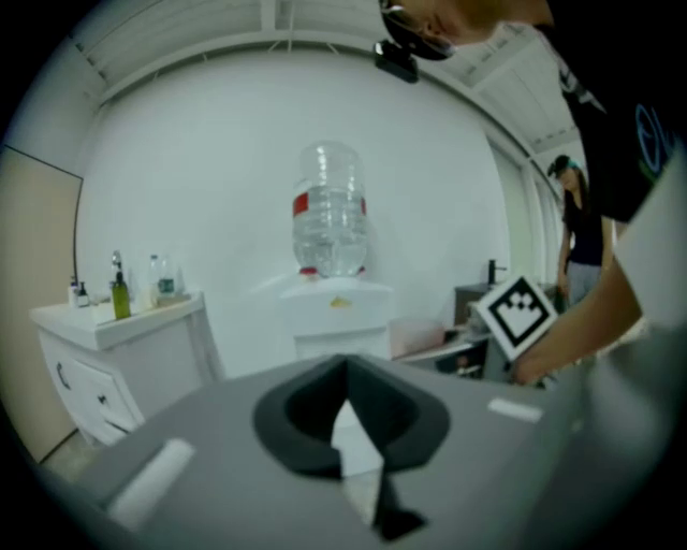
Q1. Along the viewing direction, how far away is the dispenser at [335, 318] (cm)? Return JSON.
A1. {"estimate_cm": 38.1}

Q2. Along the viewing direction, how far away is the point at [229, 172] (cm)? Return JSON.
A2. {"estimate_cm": 60.2}

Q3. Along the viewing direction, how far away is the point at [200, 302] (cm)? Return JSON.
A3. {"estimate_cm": 57.2}

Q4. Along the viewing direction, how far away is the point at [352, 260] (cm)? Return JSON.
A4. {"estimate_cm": 48.3}

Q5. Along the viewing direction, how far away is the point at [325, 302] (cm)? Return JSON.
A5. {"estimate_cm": 37.5}

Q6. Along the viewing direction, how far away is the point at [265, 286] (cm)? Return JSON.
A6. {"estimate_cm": 66.6}

